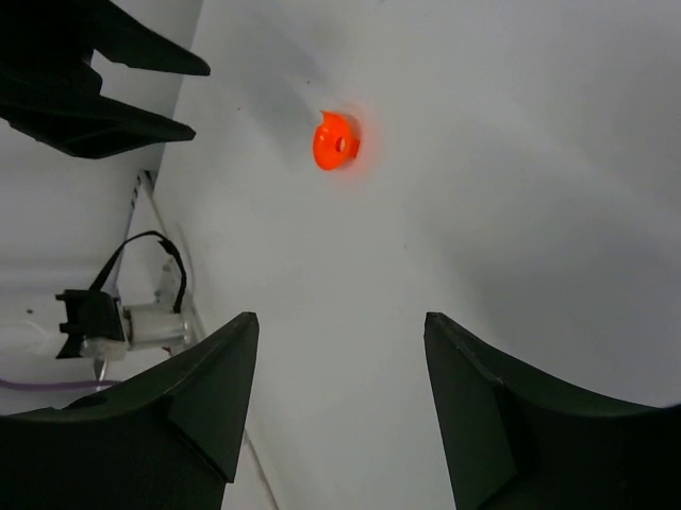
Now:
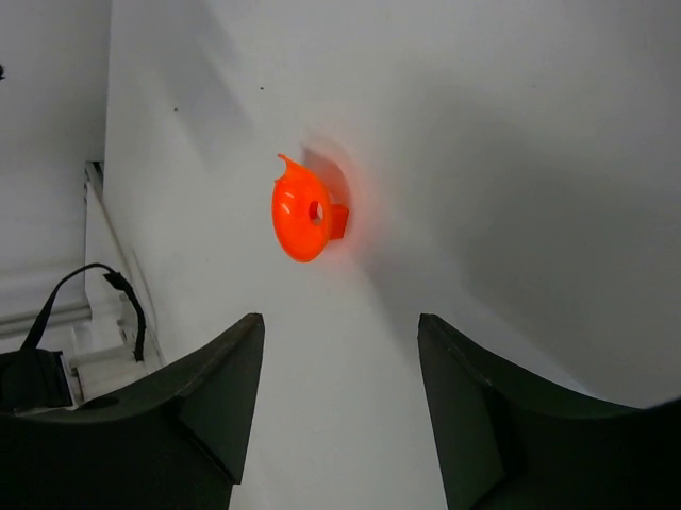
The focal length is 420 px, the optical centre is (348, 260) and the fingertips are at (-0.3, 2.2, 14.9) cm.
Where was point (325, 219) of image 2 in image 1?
[345, 148]
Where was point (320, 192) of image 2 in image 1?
[345, 132]
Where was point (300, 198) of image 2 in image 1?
[332, 135]
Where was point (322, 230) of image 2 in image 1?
[343, 153]
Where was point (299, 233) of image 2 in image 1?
[328, 154]
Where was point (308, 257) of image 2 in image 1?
[333, 167]
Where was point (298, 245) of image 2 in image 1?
[326, 160]
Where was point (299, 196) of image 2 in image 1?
[331, 133]
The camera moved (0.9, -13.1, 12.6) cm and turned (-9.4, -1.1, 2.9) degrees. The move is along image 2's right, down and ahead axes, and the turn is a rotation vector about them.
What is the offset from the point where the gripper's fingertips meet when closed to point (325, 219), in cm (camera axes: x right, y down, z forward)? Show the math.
In image 1: (345, 148)
Lens distortion: small
Corrected for the turn = (345, 148) rotated by (9.4, 1.1, -2.9) degrees = (345, 70)
Disparity in y = 70 - 219 = -149 px
Pixels from centre = 70 - 260 = -190 px
Depth = (focal length * move down - pixels from centre * move ahead) / disparity = (420 * (-13.1) - (-190) * 12.6) / (-149) = (-5502 - (-2394)) / (-149) = -3108 / (-149) = 20.9 cm
Right of the camera = (x - centre x) * depth / focal length = (325 - 348) * 20.9 / 420 = -1.1 cm
Down from the camera = (y - centre y) * depth / focal length = (219 - 260) * 20.9 / 420 = -2.0 cm
From the fingertips = (right, down, depth) - fingertips = (-1.1, -2.0, 20.9) - (-0.3, 2.2, 14.9) = (-0.8, -4.2, 6.0) cm
Between the fingers? no
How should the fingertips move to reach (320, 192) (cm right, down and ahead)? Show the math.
In image 1: (345, 132)
Lens distortion: small
Corrected for the turn = (345, 132) rotated by (9.4, 1.1, -2.9) degrees = (344, 52)
Disparity in y = 52 - 192 = -140 px
Pixels from centre = 52 - 260 = -208 px
Depth = (focal length * move down - pixels from centre * move ahead) / disparity = (420 * (-13.1) - (-208) * 12.6) / (-140) = (-5502 - (-2620.8)) / (-140) = -2881.2 / (-140) = 20.6 cm
Right of the camera = (x - centre x) * depth / focal length = (320 - 348) * 20.6 / 420 = -1.4 cm
Down from the camera = (y - centre y) * depth / focal length = (192 - 260) * 20.6 / 420 = -3.3 cm
From the fingertips = (right, down, depth) - fingertips = (-1.4, -3.3, 20.6) - (-0.3, 2.2, 14.9) = (-1.1, -5.5, 5.7) cm
Between the fingers? no
